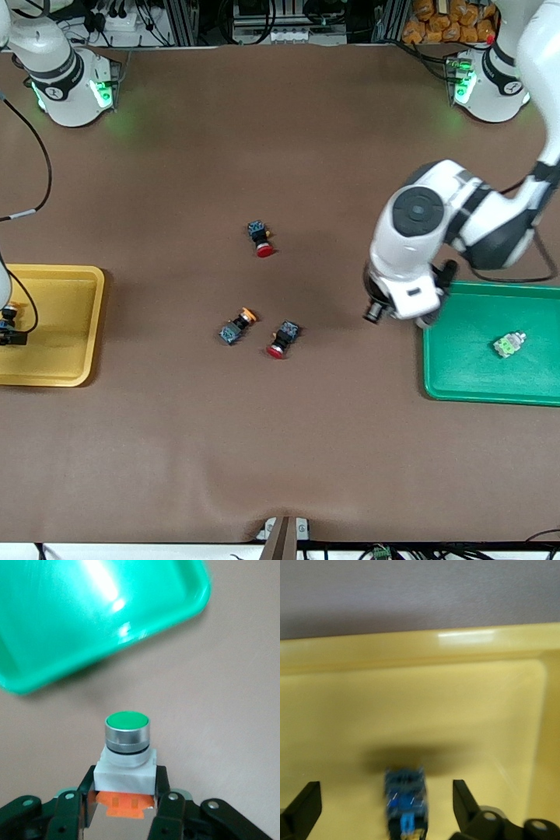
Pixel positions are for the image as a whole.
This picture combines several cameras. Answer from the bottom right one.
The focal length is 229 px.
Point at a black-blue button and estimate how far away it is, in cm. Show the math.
Location: (405, 798)
Edges: (386, 807), (427, 803)
Size in the image = √((427 - 386)² + (807 - 803)²) = 41 px
Real size ≈ 2.9 cm
Distance = focal length × real size / size in the image = 229 × 2.9 / 41 = 16.2 cm
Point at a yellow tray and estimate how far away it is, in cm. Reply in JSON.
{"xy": [389, 708], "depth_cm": 16.4}
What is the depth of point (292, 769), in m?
0.18
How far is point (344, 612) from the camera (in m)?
0.14
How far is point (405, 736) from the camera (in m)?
0.17
